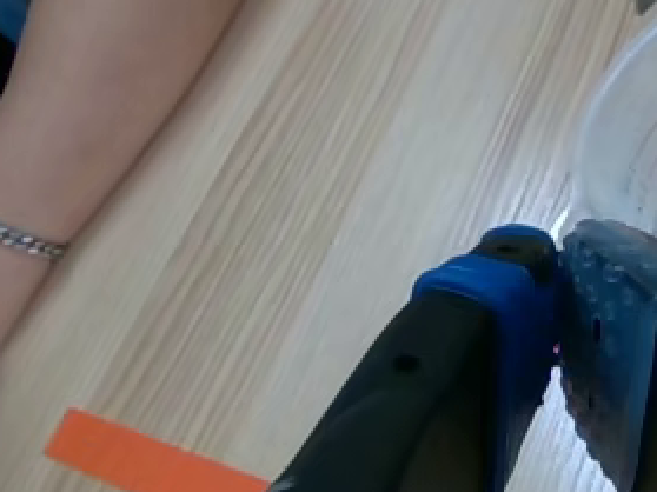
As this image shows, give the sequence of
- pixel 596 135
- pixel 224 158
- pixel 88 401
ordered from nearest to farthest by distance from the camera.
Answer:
pixel 596 135 < pixel 88 401 < pixel 224 158

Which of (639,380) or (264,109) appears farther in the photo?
(264,109)

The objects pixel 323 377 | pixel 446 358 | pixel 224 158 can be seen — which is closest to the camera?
pixel 446 358

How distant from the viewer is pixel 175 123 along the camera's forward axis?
0.44 metres

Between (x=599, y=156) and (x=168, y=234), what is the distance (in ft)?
0.80

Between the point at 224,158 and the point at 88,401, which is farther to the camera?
the point at 224,158

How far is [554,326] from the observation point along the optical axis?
0.11 meters

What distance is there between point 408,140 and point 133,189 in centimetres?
14.3

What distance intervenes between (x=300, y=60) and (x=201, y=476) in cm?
18.8

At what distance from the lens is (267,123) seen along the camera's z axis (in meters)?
0.41

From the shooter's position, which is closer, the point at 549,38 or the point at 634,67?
the point at 634,67

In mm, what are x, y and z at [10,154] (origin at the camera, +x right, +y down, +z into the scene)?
(-135, -40, 426)

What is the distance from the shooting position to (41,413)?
0.39 metres

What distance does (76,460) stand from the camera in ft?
1.19

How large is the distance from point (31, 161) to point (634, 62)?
298 millimetres

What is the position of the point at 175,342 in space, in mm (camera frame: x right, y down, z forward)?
(-56, 36, 365)

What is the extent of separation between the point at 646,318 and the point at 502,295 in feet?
0.05

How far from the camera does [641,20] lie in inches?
12.48

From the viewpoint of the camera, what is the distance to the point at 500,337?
9.4 cm

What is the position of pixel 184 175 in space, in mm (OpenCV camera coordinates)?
(-61, -31, 418)

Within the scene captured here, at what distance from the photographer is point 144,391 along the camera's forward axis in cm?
36.0

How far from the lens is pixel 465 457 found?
0.09 m
